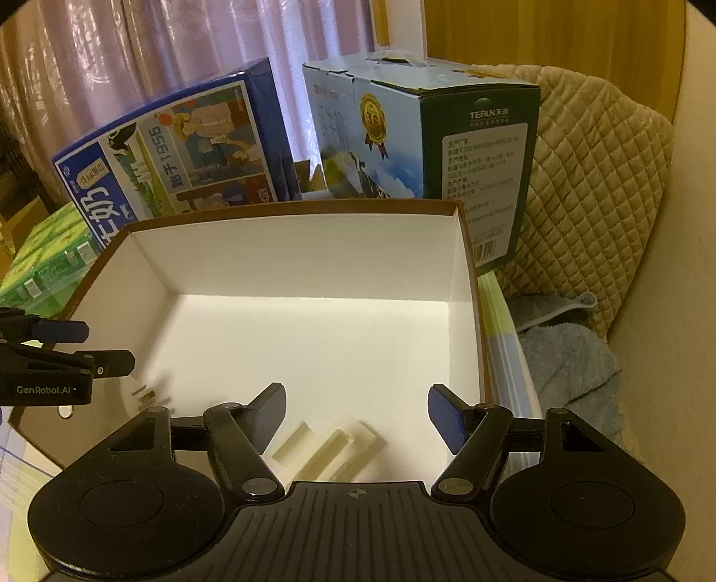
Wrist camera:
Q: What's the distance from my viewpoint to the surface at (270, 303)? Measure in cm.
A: 34.9 centimetres.
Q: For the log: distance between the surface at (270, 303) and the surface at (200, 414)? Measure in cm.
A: 13.8 centimetres.
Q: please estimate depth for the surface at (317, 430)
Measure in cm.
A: 25.8 centimetres.
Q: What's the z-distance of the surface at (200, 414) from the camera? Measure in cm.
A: 27.5 centimetres.
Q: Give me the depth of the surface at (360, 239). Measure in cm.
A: 27.6 centimetres.
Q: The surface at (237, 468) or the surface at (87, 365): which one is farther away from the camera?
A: The surface at (87, 365).
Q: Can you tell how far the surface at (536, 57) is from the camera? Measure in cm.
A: 31.0 centimetres.
